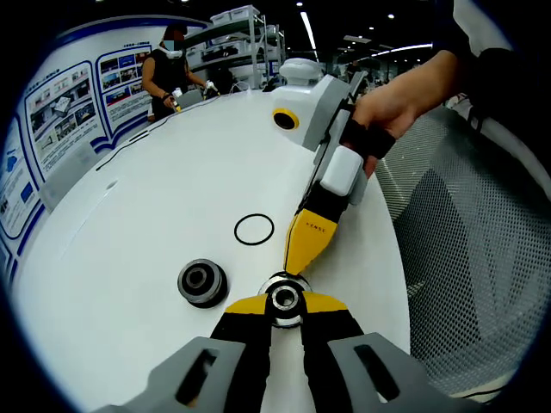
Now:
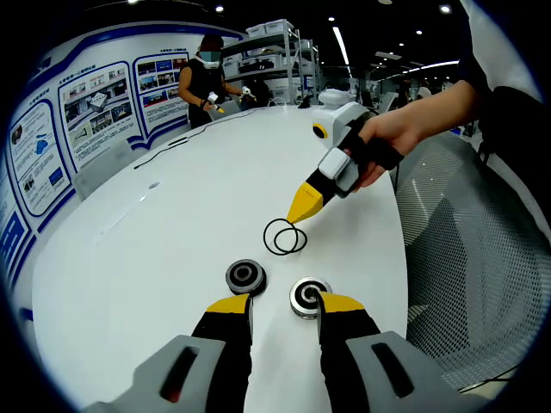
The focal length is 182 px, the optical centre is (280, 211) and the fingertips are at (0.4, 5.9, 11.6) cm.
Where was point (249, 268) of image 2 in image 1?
[203, 271]
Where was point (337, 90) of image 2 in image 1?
[307, 60]
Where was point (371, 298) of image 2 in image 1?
[359, 297]
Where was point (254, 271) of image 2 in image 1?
[209, 274]
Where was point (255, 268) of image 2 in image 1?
[211, 270]
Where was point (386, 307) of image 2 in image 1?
[381, 307]
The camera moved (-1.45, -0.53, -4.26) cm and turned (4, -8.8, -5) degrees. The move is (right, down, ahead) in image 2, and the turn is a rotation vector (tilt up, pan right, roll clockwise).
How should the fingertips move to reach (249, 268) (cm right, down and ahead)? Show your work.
Same point in image 1: (203, 271)
Lens distortion: too large to triangulate
Estimated depth ≈ 18.5 cm
Right of the camera ≈ -3.4 cm
Down from the camera ≈ 6.2 cm
Offset = (right, down, depth) − fingertips = (-3.4, 6.2, 18.5) − (0.4, 5.9, 11.6) = (-3.8, 0.3, 6.9) cm
If I closed now, would that point be between the fingertips? no
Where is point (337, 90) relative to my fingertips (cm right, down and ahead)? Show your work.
Same point in image 1: (307, 60)
Lens distortion: too large to triangulate
Estimated depth ≈ 20.2 cm
Right of the camera ≈ 7.7 cm
Down from the camera ≈ -16.5 cm
Offset = (right, down, depth) − fingertips = (7.7, -16.5, 20.2) − (0.4, 5.9, 11.6) = (7.3, -22.4, 8.6) cm
If I closed now, would that point be between the fingertips? no
